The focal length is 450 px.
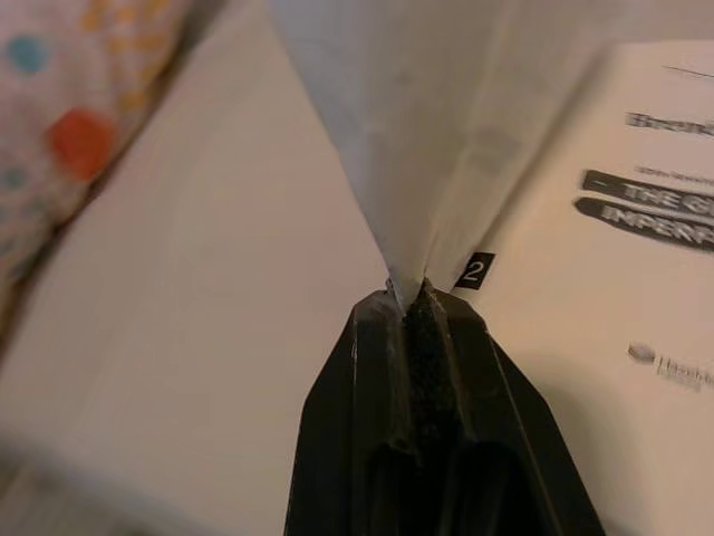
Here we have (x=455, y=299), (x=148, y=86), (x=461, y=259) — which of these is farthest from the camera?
(x=148, y=86)

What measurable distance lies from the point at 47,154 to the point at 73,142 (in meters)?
0.017

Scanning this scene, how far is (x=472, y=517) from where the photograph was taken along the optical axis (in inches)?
2.40

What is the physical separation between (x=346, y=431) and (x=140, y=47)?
1.082 ft

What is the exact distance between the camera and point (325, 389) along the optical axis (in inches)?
2.71

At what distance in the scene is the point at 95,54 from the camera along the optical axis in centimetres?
27.9

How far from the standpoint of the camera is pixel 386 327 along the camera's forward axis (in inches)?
3.03

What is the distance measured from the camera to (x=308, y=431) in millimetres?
64

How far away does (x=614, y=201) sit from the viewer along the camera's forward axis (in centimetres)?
12.6

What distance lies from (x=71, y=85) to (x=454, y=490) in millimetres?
311

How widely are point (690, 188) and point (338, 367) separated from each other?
0.365 feet

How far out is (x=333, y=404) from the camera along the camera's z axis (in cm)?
6.7

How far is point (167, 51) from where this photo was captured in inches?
12.92

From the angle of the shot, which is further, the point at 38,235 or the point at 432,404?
the point at 38,235

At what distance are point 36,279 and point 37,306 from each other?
0.023 meters

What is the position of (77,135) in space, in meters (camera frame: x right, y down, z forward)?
(-0.174, -0.077, 0.276)

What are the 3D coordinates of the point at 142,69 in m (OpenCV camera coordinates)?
(-0.150, -0.132, 0.310)

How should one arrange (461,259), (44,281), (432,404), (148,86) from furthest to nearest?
(148,86)
(44,281)
(461,259)
(432,404)

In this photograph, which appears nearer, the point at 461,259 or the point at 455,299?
the point at 455,299

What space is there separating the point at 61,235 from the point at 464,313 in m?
0.274

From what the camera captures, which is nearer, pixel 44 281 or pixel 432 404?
pixel 432 404

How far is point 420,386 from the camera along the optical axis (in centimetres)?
6.9

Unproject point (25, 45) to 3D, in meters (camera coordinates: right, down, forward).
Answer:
(-0.189, -0.121, 0.253)
